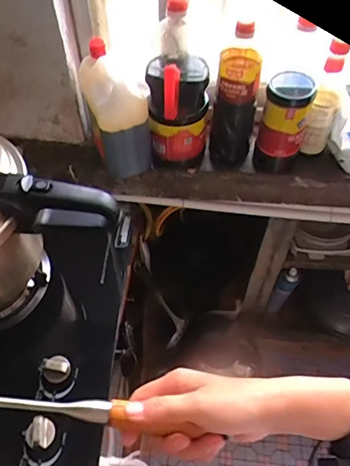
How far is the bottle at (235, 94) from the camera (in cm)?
73.4
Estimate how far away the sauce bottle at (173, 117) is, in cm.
74.4
